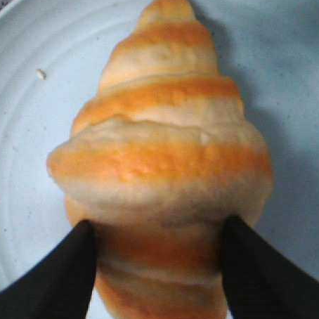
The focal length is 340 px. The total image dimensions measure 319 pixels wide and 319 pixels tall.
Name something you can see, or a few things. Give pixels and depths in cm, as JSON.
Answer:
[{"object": "bread", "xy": [161, 166], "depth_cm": 10.4}]

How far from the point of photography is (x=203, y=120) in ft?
0.37

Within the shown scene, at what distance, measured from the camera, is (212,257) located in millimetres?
114

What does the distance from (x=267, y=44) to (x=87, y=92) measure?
0.273 feet

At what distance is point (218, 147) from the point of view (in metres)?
0.11

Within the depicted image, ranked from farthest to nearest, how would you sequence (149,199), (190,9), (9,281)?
1. (9,281)
2. (190,9)
3. (149,199)

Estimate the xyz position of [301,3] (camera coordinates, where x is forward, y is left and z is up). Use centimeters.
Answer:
(13.6, -5.6, 6.2)

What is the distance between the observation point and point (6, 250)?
16.1 centimetres

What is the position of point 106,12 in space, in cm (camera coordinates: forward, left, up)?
(15.2, 2.4, 6.5)

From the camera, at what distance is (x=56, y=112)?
0.526 feet

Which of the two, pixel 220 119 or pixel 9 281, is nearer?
pixel 220 119

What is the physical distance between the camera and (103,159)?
0.348 ft

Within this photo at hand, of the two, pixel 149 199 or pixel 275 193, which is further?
pixel 275 193

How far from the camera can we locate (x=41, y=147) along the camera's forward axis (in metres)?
0.16

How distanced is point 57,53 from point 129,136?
0.07 metres

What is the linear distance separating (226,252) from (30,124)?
0.11 meters

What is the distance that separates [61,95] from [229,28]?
82 millimetres

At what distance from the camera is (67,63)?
0.16 metres
